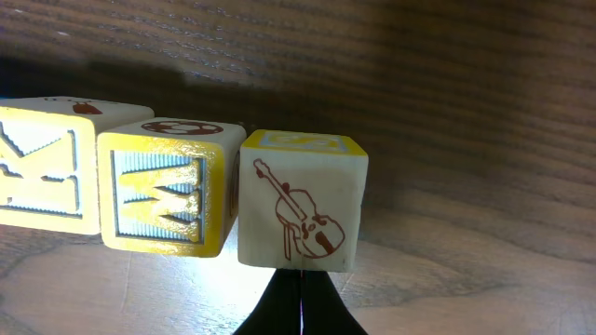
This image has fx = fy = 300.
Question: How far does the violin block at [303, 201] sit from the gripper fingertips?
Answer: 36 mm

